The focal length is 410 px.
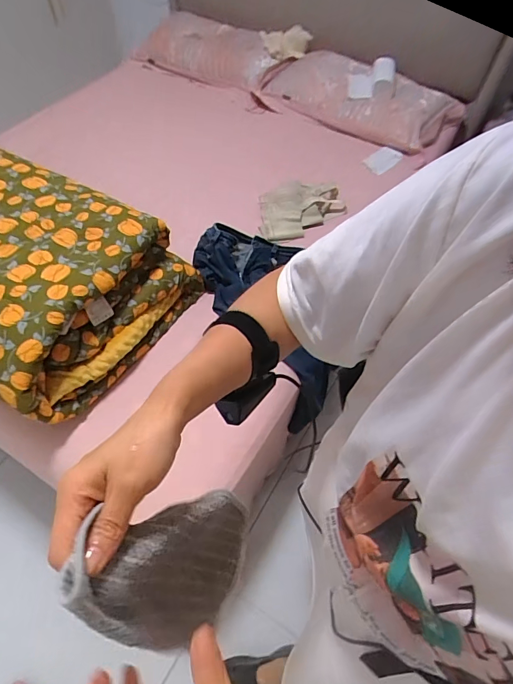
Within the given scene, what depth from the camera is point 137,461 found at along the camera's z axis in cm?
26.3

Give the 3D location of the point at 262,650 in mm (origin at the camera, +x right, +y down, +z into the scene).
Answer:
(16, 804, 1059)

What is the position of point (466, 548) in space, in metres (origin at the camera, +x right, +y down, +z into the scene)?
(0.121, 0.119, 0.233)

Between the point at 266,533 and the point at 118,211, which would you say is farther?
the point at 266,533

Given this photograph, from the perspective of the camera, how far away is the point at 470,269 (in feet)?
0.721

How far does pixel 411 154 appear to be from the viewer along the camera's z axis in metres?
1.460

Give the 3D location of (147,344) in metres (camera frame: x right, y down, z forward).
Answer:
(-0.270, 0.007, 1.010)

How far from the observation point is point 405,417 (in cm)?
28.6

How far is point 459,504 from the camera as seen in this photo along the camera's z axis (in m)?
0.238

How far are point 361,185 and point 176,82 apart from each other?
0.978 m

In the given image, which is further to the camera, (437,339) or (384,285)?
(384,285)

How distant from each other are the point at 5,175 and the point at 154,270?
0.413m

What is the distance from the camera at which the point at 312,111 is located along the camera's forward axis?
1612 millimetres

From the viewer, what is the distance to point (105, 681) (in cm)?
26.6

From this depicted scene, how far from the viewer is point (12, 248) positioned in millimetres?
863

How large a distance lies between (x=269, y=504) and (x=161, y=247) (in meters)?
0.807

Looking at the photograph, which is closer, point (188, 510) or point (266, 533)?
point (188, 510)

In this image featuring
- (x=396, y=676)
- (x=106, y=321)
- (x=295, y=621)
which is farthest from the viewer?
(x=295, y=621)

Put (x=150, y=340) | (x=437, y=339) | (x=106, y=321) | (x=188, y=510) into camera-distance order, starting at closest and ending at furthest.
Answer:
(x=437, y=339) → (x=188, y=510) → (x=106, y=321) → (x=150, y=340)

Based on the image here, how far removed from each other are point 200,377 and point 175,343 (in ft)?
2.455

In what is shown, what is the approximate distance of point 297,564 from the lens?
1.199 metres

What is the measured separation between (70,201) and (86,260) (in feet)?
0.647

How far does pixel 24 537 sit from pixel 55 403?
668mm
